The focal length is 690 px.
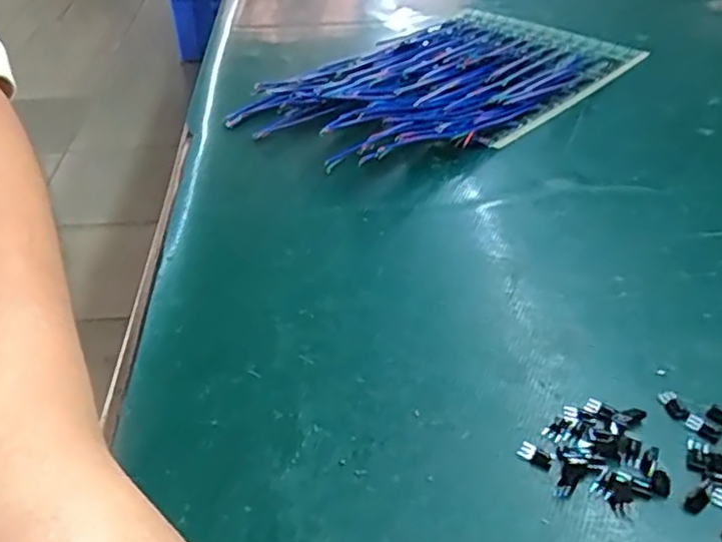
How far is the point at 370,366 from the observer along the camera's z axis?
29.3 cm

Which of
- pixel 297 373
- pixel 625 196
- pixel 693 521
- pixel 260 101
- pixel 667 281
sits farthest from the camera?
pixel 260 101

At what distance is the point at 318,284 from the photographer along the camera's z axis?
0.335 metres

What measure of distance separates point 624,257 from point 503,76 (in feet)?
0.708

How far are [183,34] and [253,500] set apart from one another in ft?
9.005

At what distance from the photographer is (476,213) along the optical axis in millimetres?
383

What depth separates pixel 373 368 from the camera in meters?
0.292

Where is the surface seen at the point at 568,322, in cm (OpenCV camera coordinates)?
(9.1, 2.3, 31.7)

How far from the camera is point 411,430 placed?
270mm

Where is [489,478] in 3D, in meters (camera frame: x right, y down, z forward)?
(0.045, 0.074, 0.254)

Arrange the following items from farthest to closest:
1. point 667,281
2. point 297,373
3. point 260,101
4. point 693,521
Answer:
point 260,101, point 667,281, point 297,373, point 693,521

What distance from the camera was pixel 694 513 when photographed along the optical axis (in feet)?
0.798

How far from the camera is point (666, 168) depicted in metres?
0.420

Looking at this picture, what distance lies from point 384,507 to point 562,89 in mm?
361

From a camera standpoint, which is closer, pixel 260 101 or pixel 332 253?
pixel 332 253

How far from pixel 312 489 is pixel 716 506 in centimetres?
13.5

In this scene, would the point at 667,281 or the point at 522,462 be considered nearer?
the point at 522,462

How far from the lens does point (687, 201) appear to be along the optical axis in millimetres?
387

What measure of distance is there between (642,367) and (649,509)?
7.0 cm

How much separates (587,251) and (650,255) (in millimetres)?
30

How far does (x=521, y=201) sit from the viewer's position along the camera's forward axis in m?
0.392

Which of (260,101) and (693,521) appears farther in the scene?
(260,101)

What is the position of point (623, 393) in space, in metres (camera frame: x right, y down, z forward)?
(0.102, 0.048, 0.285)
